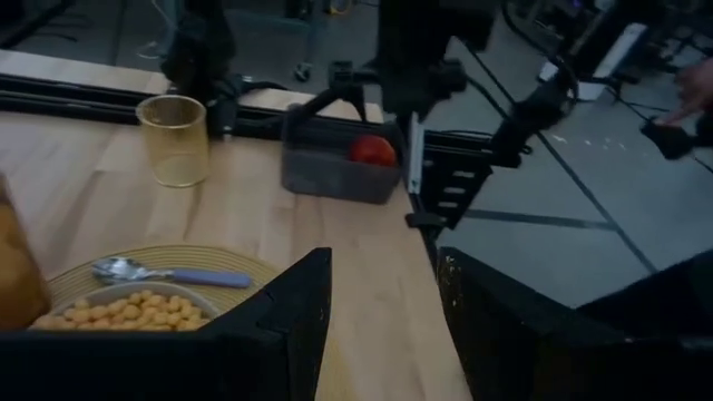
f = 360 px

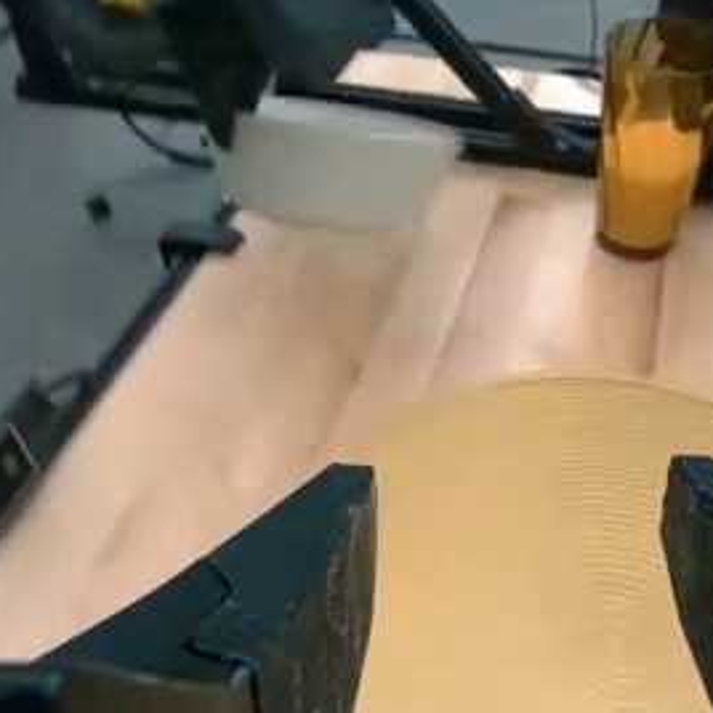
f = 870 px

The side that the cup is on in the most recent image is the right.
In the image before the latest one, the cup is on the left.
